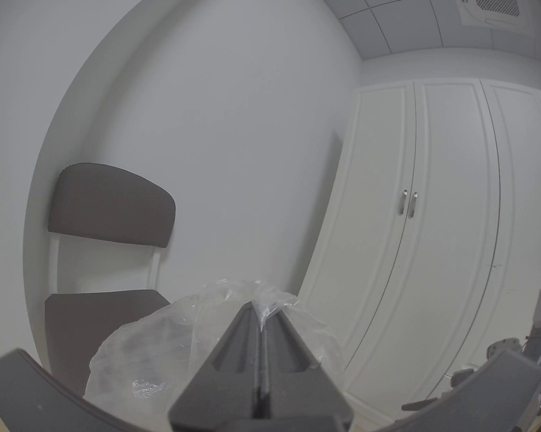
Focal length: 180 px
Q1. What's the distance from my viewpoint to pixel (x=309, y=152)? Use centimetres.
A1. 107.7

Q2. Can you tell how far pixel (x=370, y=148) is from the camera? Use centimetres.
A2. 82.8

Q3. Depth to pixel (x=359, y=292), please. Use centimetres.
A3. 71.1

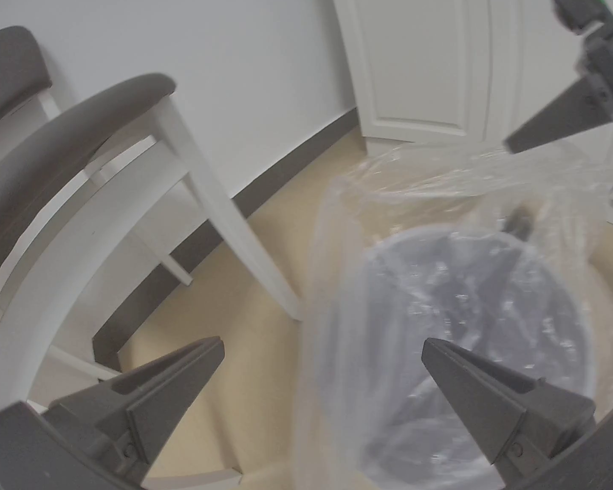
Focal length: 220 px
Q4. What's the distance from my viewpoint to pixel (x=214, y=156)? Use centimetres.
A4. 57.6

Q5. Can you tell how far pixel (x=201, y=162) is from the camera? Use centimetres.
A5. 19.6

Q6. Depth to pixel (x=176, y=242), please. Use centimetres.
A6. 57.8

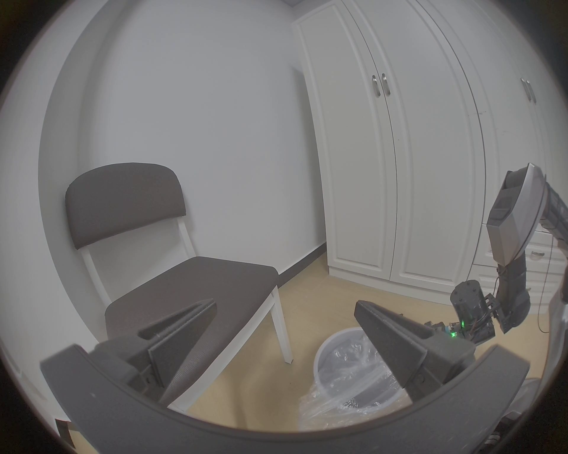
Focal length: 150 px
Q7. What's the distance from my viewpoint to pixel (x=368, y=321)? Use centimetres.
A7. 6.9

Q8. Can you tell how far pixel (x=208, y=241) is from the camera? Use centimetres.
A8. 63.1

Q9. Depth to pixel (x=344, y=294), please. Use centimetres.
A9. 80.6

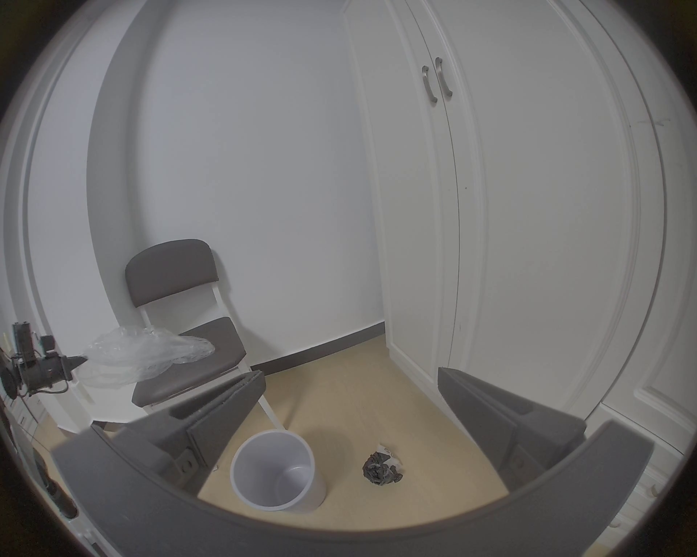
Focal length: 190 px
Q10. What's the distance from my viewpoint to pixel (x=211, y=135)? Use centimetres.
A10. 56.9

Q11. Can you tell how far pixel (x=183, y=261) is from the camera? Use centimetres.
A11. 59.5

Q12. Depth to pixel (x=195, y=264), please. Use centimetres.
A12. 62.8

